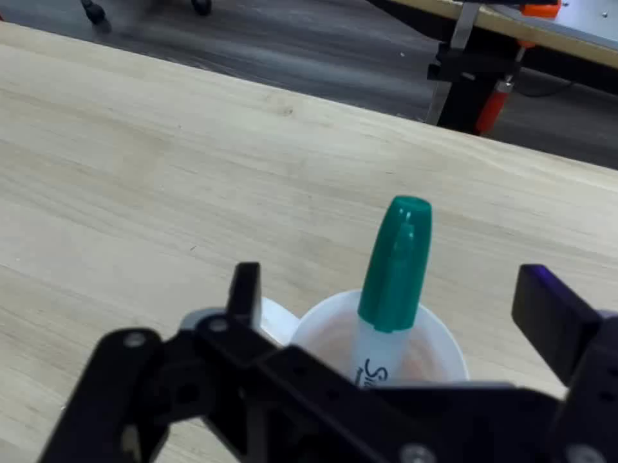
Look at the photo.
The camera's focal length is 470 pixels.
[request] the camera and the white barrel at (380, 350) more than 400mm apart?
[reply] no
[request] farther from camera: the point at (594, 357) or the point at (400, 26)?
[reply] the point at (400, 26)
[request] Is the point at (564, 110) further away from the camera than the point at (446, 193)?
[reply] yes
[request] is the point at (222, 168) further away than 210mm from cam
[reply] yes
